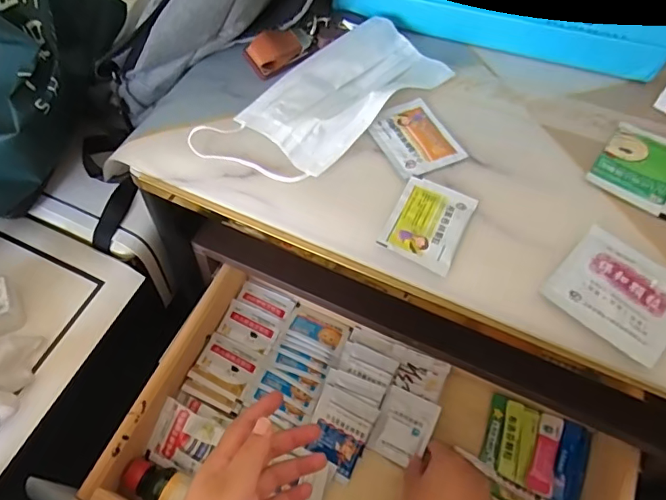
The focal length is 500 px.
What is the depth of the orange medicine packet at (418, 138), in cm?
38.5
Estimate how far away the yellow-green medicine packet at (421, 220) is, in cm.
34.1
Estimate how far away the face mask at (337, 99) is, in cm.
39.7
